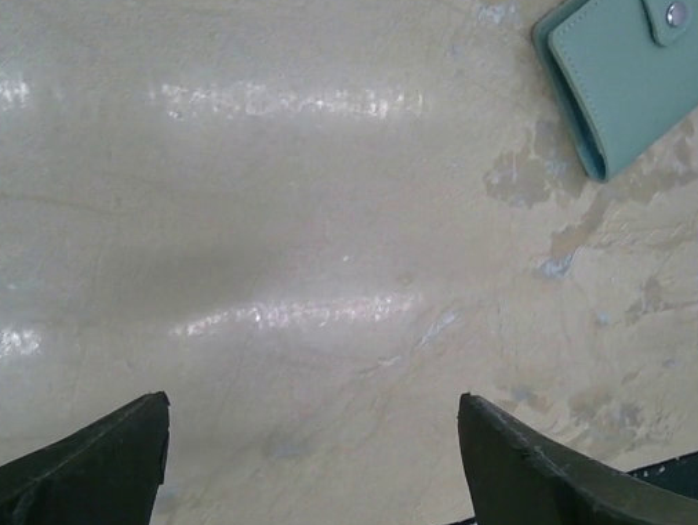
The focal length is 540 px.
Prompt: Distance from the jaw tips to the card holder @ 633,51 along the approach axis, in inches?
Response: ~6.0 in

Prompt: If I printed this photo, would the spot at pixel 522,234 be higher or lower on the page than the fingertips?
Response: higher

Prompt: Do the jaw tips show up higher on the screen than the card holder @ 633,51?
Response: no

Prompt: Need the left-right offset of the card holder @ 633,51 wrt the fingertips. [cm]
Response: right 13.4 cm

